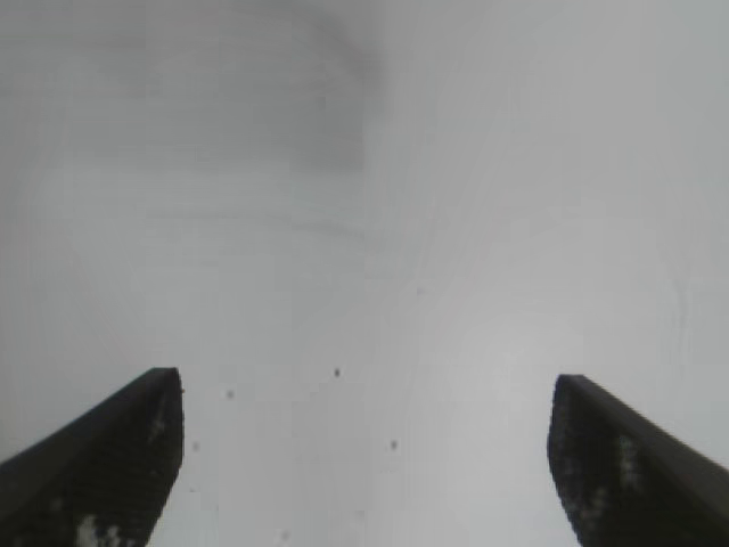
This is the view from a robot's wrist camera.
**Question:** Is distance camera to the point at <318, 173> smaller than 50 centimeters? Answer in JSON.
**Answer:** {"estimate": true}

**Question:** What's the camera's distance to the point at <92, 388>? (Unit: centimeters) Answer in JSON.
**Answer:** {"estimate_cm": 25.2}

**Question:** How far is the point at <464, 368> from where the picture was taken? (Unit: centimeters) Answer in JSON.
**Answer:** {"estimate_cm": 25.7}

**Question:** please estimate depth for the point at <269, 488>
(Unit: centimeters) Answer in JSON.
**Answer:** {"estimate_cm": 26.4}

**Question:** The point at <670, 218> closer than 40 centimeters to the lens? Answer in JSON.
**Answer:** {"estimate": true}

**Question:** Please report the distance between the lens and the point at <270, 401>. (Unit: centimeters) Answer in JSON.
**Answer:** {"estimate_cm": 25.6}

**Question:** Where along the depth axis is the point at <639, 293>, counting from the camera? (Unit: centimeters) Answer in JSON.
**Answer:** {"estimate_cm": 25.5}

